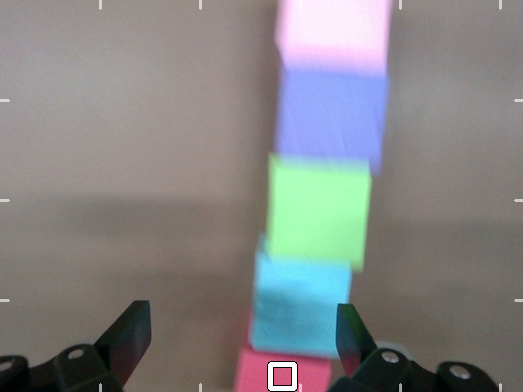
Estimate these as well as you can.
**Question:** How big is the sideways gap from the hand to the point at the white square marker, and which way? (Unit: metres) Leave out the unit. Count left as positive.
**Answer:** -0.022

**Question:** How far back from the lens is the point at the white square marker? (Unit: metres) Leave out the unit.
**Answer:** 0.207

